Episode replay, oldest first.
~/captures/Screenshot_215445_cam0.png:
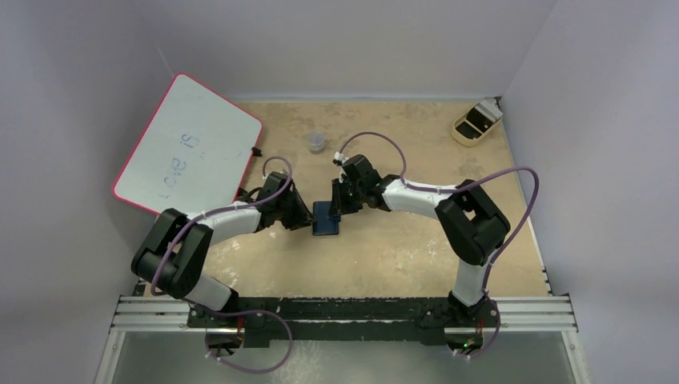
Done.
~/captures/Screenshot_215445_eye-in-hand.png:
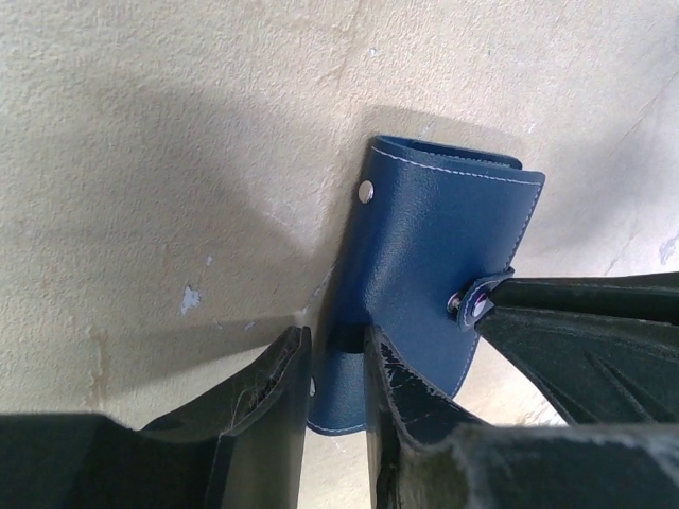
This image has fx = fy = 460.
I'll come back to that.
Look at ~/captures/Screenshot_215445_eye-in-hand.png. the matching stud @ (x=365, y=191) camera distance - 13.6cm
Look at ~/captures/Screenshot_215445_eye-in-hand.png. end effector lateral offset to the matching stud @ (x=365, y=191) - 0.9cm to the right
